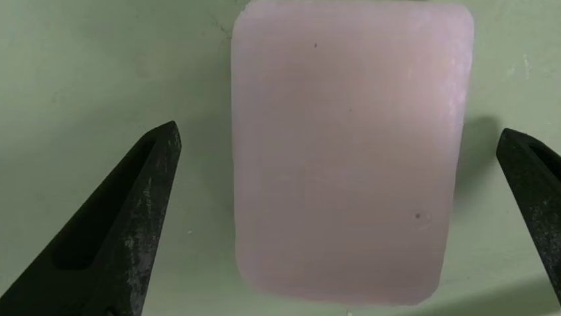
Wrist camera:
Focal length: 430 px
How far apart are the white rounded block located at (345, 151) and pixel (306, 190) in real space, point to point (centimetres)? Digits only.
1.4
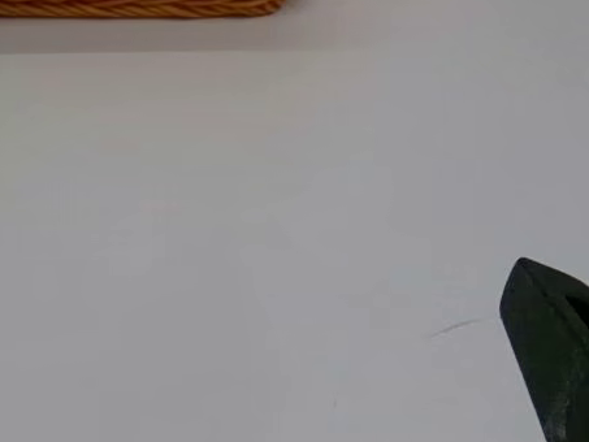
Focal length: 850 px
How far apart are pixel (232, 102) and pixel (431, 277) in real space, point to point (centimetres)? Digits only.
13.7
